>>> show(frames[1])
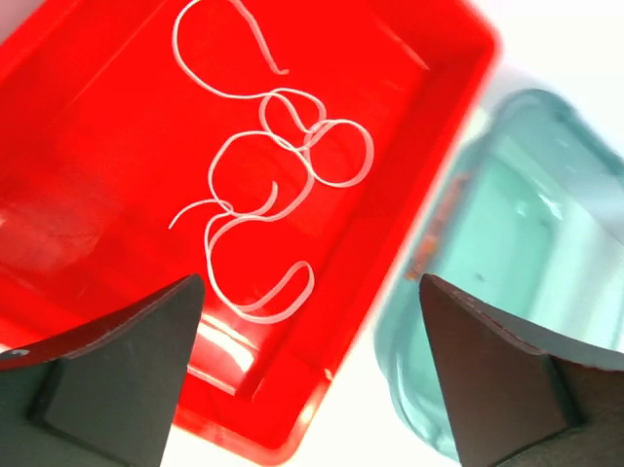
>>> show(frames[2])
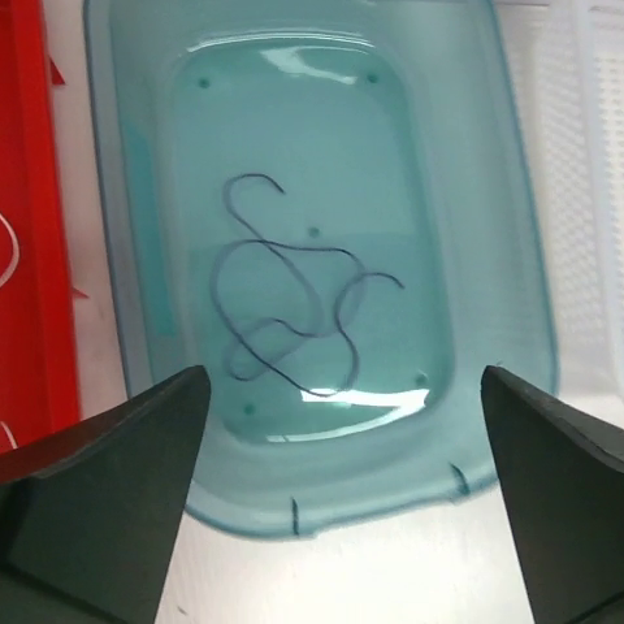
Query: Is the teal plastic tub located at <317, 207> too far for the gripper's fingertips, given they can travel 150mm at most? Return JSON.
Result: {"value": true}
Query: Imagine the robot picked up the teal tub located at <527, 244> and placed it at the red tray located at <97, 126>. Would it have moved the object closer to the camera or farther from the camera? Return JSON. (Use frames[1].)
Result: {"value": "closer"}
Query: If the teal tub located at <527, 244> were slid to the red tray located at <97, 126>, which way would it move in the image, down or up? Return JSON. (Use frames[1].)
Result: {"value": "up"}
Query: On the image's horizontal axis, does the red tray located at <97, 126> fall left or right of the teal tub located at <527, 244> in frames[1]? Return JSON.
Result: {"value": "left"}
